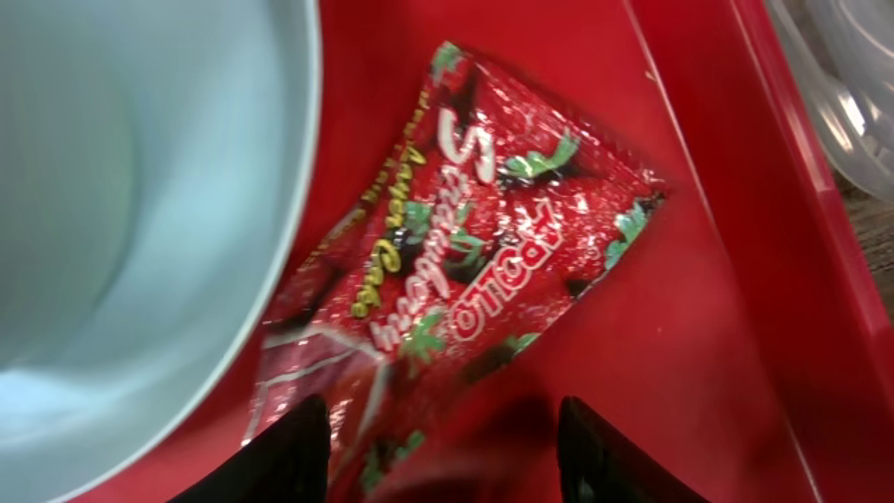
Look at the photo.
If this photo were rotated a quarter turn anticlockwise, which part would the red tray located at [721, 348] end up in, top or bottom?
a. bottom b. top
b

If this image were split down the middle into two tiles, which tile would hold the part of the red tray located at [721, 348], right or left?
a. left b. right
b

